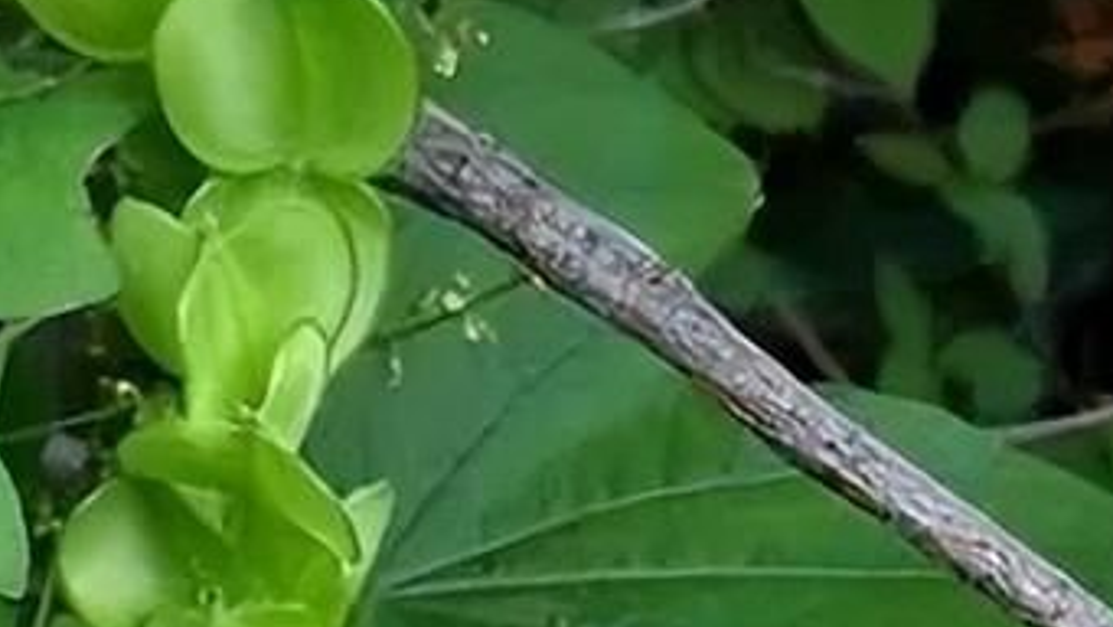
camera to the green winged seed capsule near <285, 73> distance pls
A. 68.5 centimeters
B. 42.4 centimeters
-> B
